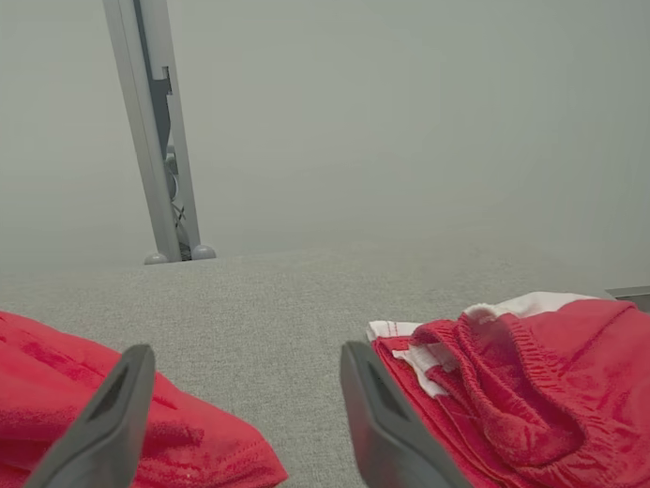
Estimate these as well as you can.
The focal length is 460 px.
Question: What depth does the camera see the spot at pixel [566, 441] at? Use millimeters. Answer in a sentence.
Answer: The spot at pixel [566, 441] sits about 207 millimetres away.

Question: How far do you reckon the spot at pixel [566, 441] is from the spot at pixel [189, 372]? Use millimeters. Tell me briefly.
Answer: About 199 millimetres apart.

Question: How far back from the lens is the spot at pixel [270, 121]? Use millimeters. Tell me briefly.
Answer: Maybe 683 millimetres.

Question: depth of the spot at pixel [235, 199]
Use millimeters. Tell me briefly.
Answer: 723 millimetres, roughly.

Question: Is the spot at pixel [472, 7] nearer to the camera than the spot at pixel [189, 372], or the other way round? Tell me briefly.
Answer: Looks like the spot at pixel [189, 372].

